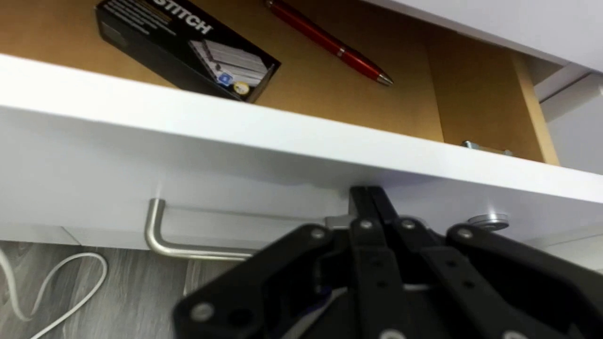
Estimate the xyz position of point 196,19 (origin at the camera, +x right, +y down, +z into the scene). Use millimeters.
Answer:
(-76, -107, 244)

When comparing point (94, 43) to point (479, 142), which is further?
point (479, 142)

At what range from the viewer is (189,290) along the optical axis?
826 mm

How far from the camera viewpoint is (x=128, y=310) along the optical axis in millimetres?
770

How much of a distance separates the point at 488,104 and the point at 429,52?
0.110 m

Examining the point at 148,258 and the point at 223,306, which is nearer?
the point at 223,306

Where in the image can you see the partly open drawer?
(85,146)

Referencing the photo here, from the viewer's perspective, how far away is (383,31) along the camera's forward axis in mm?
345

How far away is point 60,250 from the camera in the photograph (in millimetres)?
771

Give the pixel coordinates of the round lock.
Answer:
(489, 222)

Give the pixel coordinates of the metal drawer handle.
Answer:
[152, 226]

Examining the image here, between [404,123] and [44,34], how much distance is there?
0.905 ft

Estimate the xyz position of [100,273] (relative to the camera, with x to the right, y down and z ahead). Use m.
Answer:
(-0.458, 0.231, 0.778)

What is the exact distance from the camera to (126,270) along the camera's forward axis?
2.616 feet

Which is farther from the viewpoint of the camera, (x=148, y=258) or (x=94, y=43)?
(x=148, y=258)

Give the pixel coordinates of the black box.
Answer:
(189, 57)

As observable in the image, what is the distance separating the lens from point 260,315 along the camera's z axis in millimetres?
86

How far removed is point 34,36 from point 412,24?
0.330 meters

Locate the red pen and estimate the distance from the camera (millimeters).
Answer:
(330,42), 306 millimeters

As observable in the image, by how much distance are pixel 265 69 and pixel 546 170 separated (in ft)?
0.600

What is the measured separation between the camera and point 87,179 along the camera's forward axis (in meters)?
0.142

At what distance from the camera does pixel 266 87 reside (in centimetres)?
27.0
